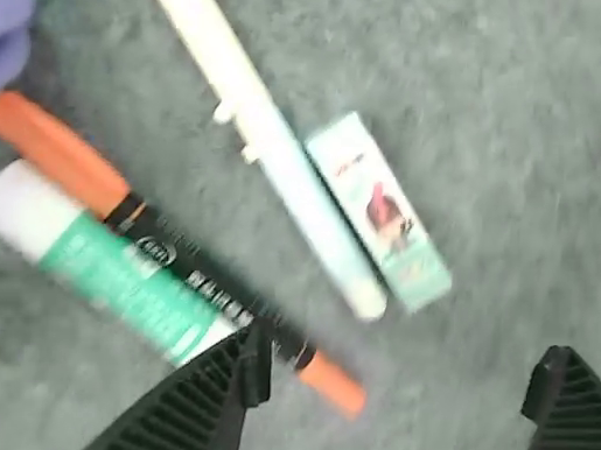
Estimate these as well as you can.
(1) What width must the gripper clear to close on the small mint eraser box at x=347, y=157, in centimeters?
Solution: 1.7 cm
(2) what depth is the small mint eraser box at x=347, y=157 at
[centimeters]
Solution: 14.7 cm
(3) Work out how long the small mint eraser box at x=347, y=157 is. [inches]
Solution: 2.5 in
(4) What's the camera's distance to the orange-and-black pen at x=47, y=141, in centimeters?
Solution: 13.8 cm
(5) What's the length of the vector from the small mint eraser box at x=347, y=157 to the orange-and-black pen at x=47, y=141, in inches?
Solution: 3.1 in
